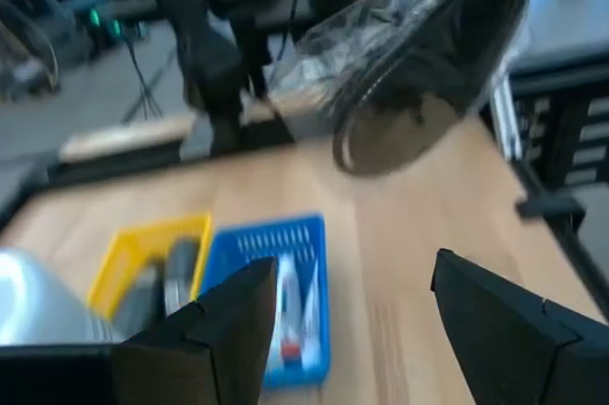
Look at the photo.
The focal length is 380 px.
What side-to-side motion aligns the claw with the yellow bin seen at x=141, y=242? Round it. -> Left by 21 cm.
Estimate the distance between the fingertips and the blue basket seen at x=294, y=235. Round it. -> 27 cm.
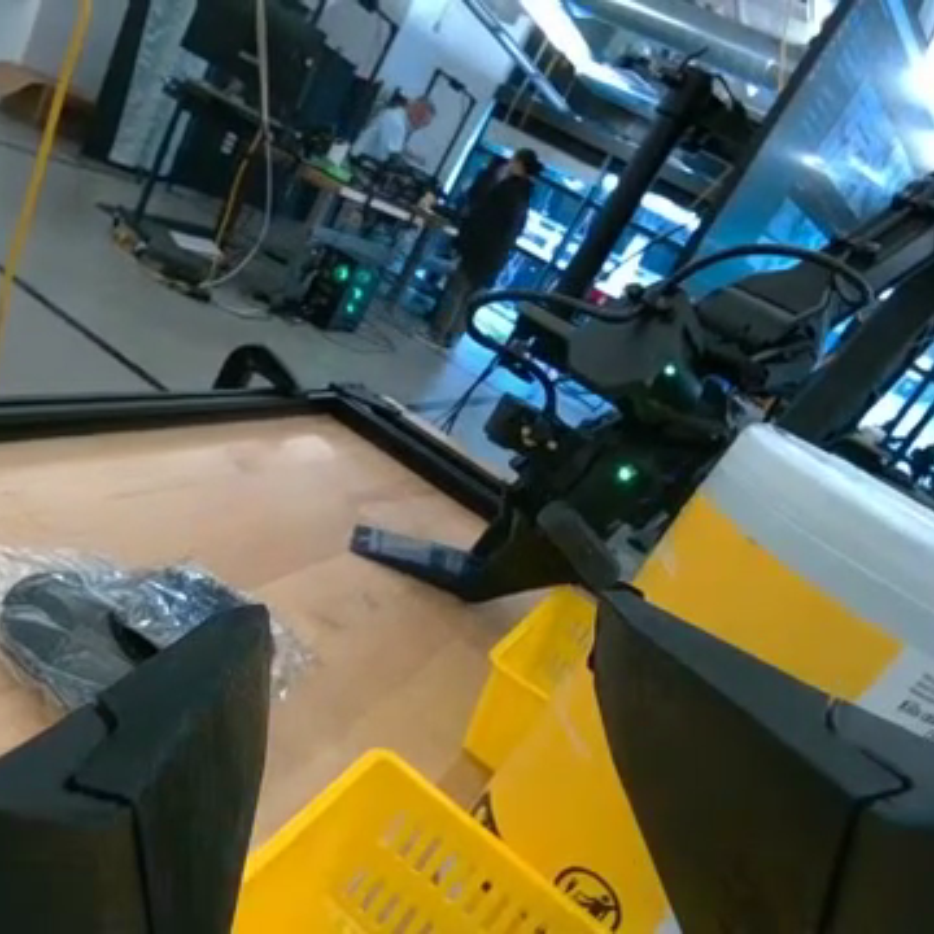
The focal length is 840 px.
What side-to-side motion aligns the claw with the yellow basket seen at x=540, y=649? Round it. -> Right by 10 cm.
